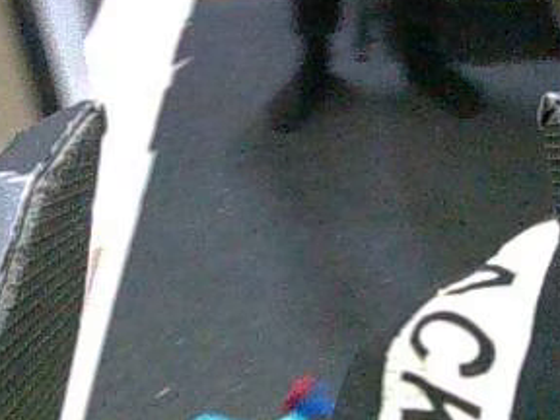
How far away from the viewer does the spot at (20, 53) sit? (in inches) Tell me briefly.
It's 43.5 inches away.
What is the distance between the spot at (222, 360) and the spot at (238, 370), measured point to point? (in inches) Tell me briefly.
Straight line: 1.0 inches.
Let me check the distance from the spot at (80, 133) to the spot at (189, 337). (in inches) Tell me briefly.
About 41.1 inches, straight-line.
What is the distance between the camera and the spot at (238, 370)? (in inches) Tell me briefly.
Somewhere near 42.7 inches.
